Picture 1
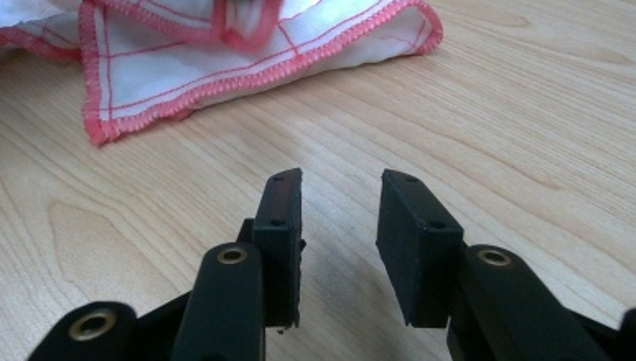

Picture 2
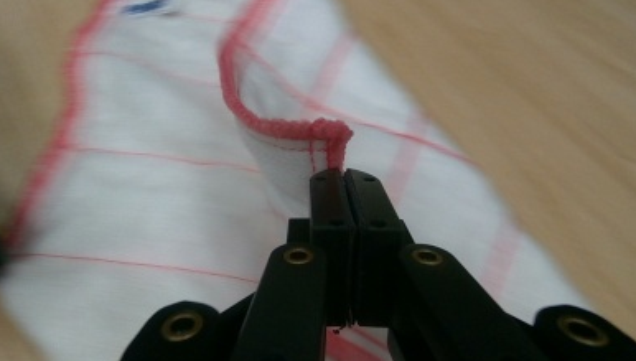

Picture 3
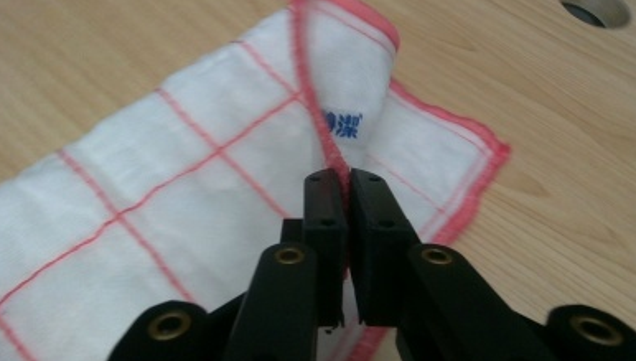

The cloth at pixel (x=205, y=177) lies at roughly 14.4 centimeters from the camera.
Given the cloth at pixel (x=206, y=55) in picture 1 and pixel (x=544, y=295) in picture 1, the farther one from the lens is the cloth at pixel (x=206, y=55) in picture 1.
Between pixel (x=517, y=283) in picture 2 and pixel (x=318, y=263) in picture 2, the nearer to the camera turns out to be pixel (x=318, y=263) in picture 2.
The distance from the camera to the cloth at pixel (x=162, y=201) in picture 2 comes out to 13.7 centimeters.
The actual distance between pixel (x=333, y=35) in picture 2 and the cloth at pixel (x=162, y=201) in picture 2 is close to 12.9 centimeters.
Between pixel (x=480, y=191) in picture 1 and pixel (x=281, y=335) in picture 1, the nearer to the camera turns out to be pixel (x=281, y=335) in picture 1.
